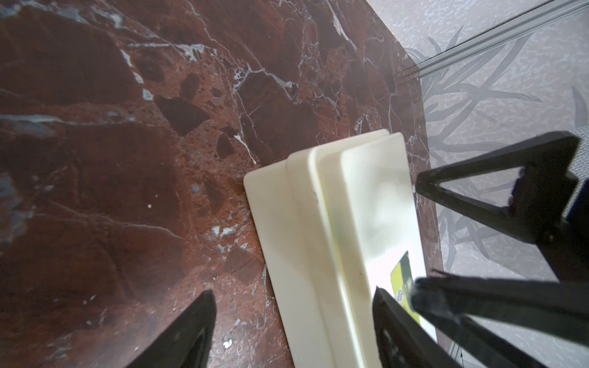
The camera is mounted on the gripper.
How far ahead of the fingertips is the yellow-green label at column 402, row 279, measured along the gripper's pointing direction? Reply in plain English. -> The yellow-green label at column 402, row 279 is 2.4 centimetres ahead.
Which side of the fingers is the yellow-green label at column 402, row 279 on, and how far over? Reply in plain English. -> From here, 6.6 centimetres right.
